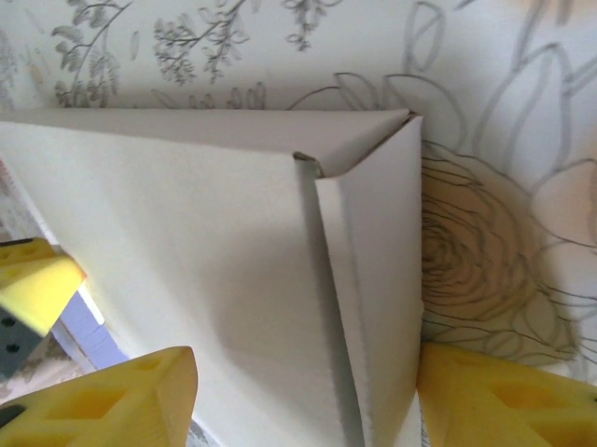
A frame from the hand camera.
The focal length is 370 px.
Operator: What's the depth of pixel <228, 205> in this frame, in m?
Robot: 0.065 m
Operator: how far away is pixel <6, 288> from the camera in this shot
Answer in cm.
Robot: 17.7 cm
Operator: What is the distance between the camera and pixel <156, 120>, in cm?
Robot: 9.1 cm
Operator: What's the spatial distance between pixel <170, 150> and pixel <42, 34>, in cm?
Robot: 13.8 cm
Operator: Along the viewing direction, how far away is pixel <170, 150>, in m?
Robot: 0.070 m
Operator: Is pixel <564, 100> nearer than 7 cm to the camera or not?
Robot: yes
